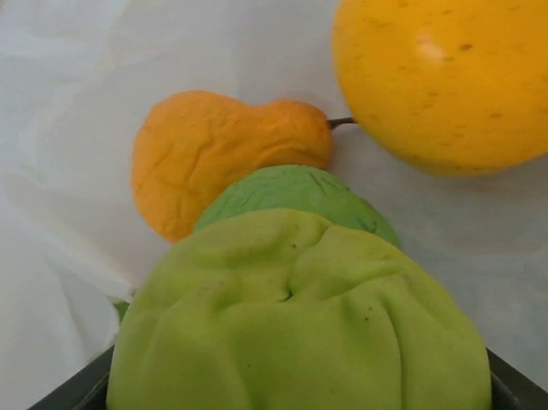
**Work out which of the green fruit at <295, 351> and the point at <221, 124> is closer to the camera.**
the green fruit at <295, 351>

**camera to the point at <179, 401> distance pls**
about 0.061 meters

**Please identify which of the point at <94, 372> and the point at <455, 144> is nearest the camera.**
the point at <94, 372>

